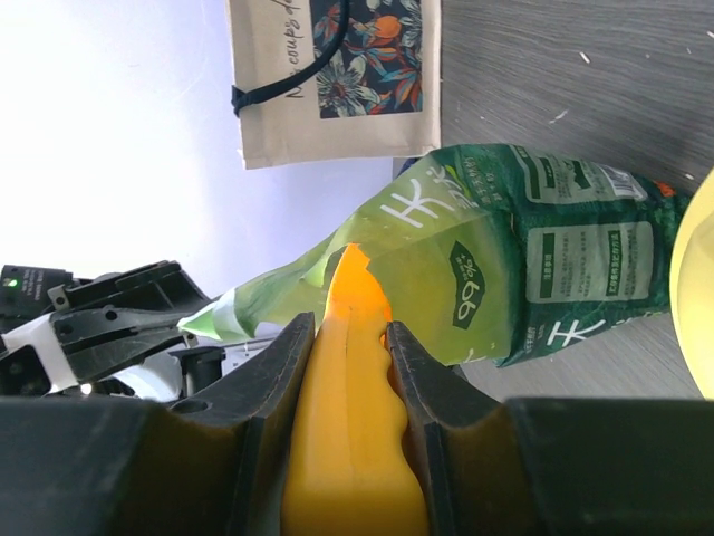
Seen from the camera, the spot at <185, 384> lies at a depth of 680 millimeters.
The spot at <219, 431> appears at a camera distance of 47 millimeters.
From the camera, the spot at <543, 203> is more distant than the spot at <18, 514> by 215 millimeters.
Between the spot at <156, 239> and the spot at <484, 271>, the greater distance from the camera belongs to the spot at <156, 239>.
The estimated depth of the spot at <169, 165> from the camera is 787 millimeters.
